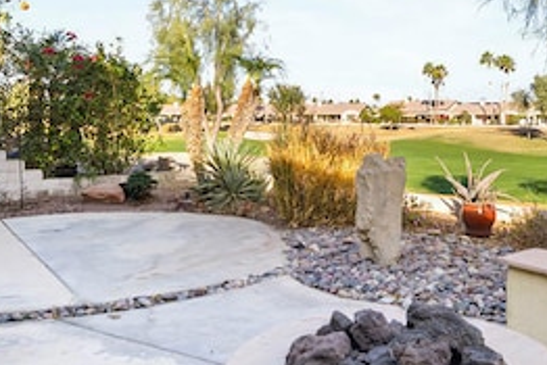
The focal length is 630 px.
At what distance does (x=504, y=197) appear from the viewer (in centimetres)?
1108

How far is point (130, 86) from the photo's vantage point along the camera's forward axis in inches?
442

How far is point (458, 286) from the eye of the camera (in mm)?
4686

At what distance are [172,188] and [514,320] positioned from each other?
7904 millimetres

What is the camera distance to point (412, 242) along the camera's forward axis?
609cm

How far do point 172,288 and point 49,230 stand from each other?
2877mm

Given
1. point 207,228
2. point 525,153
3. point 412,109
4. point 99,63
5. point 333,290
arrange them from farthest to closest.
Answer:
point 412,109, point 525,153, point 99,63, point 207,228, point 333,290

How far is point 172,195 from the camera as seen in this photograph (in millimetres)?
10113

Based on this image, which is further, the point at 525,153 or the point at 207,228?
the point at 525,153

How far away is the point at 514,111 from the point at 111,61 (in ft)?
197

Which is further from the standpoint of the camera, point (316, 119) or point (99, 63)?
point (99, 63)

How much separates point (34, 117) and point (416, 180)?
8.26 meters

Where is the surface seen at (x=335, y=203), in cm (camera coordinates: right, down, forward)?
(72, 22, 705)

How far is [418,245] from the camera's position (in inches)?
236

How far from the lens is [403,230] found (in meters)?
6.87

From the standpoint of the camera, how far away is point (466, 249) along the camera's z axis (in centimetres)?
583

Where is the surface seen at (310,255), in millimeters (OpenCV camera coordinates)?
(362, 647, 5751)

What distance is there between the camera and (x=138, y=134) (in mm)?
11821

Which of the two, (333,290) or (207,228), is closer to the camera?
(333,290)

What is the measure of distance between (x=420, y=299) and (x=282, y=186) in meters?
3.08

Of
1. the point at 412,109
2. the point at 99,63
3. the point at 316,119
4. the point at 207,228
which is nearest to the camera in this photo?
the point at 207,228

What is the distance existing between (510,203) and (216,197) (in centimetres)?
428

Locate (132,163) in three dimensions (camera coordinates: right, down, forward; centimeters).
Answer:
(-248, -38, 1198)
